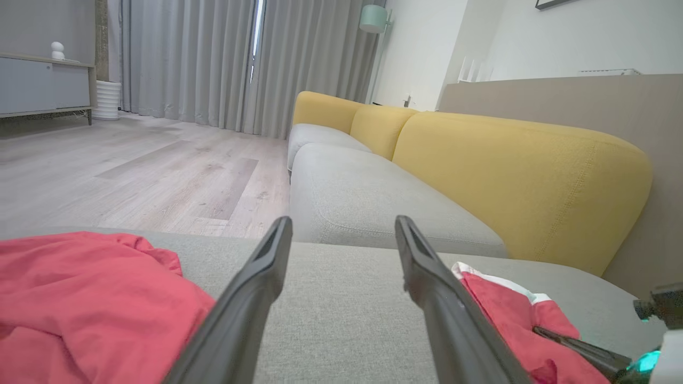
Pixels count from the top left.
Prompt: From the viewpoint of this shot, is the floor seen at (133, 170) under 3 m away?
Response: yes

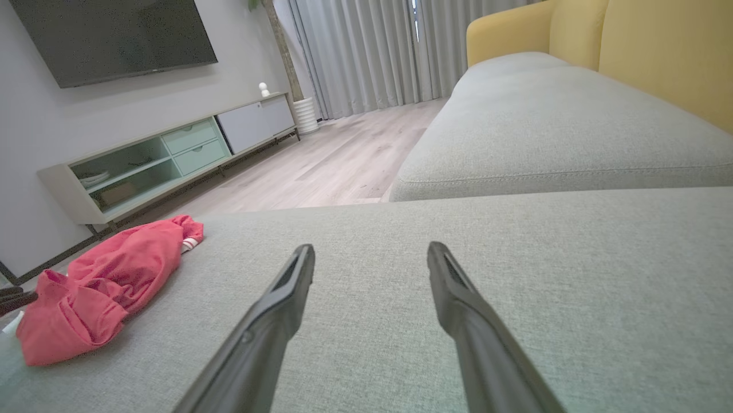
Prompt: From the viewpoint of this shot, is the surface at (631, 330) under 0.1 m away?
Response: no

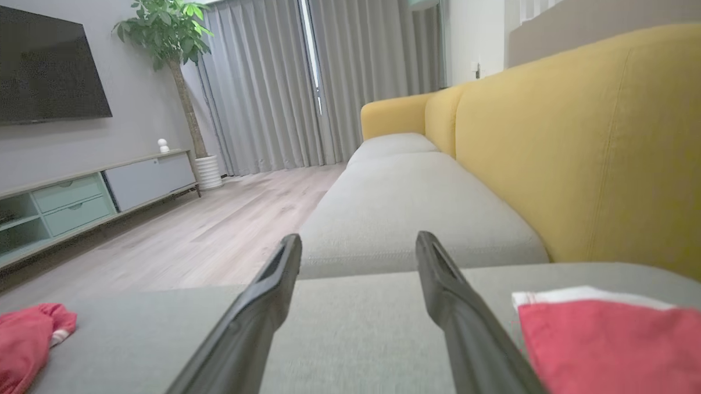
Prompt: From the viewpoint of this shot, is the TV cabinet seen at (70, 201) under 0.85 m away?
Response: no

